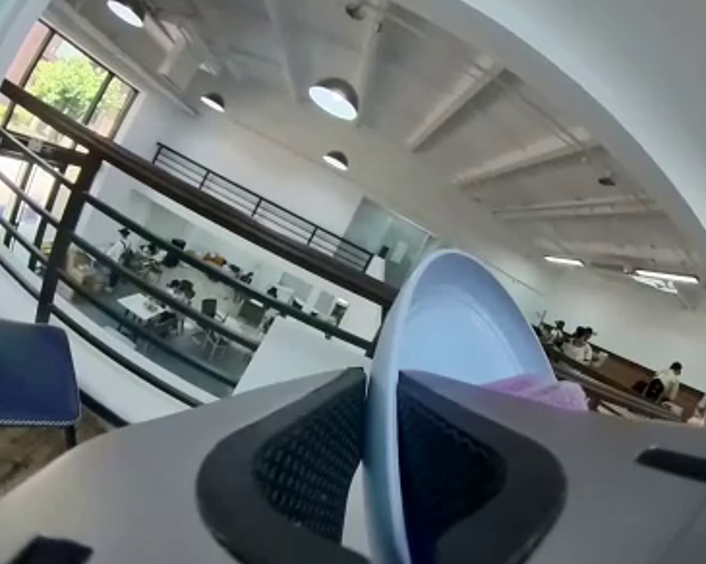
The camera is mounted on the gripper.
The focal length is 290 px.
What depth does the camera see the spot at pixel 333,0 at in feet?
about 9ft
Please tell me the depth of the spot at pixel 407,87 as seen from the camera. Use feet.
about 13ft
Straight-line distance, the spot at pixel 370,184 to the spot at pixel 490,253 in feet?
about 11ft
camera to the spot at pixel 472,4 distance pls
Use feet.
about 3ft
Along the viewing direction, how far away is the spot at pixel 370,184 in feet?
about 21ft
does the spot at pixel 467,134 exceed 6.7ft in distance from the camera
yes
